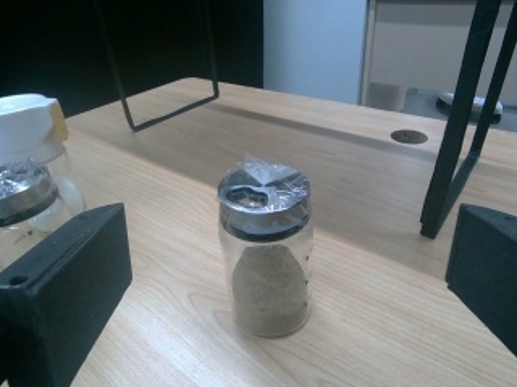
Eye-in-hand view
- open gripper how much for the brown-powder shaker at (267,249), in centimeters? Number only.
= 6.3
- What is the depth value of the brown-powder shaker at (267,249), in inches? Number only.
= 9.1
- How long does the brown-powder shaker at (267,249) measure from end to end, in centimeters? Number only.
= 13.5
